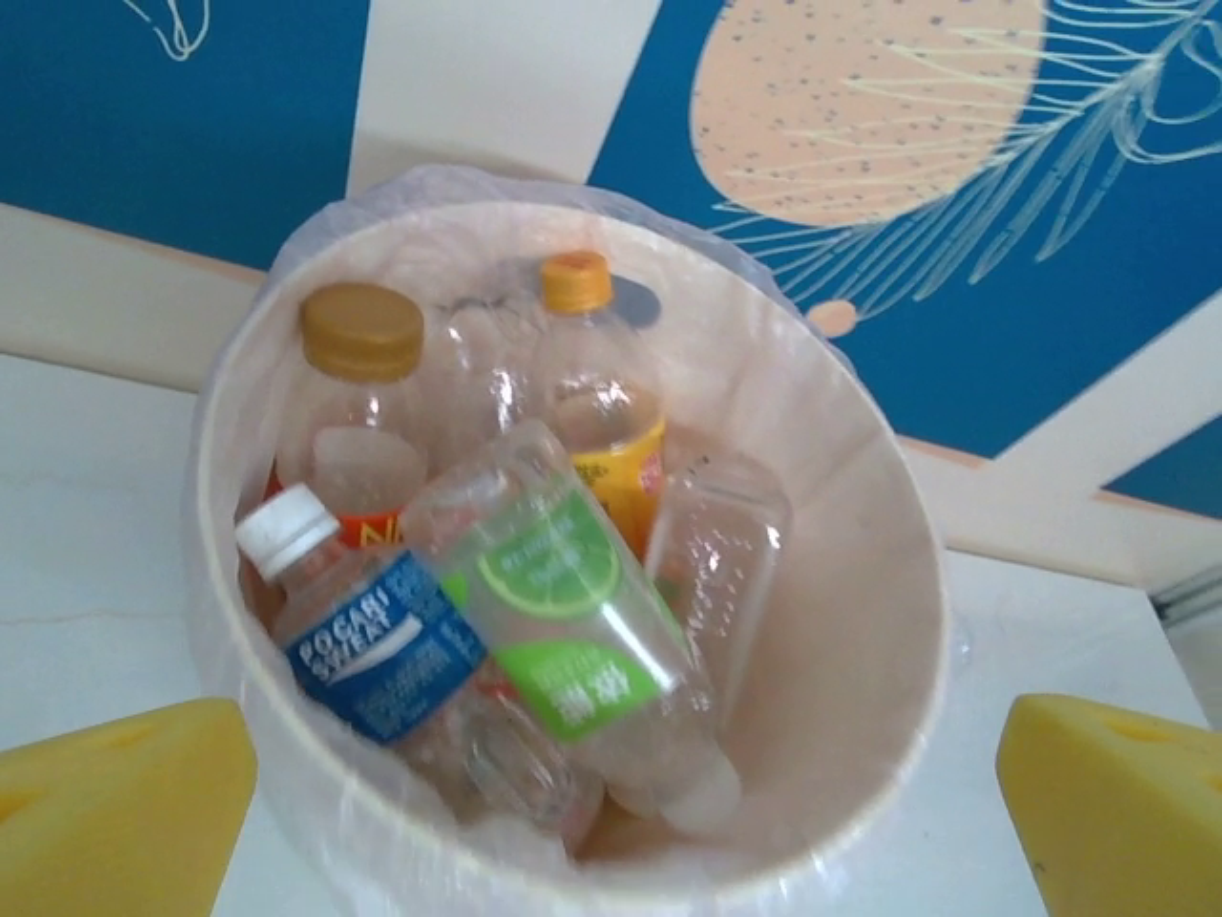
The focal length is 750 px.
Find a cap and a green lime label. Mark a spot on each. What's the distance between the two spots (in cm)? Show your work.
Cap: at (363, 329), depth: about 25.4 cm
Green lime label: at (558, 568), depth: about 24.1 cm
Difference in the image plane: about 10.3 cm
Depth difference = 25.4 - 24.1 = 1.3 cm
Distance = sqrt(difference in the image plane^2 + depth difference^2) = sqrt(10.3^2 + 1.3^2) = 10.4 cm
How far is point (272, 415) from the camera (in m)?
0.260
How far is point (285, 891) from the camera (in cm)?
39.6
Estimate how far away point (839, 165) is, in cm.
41.2
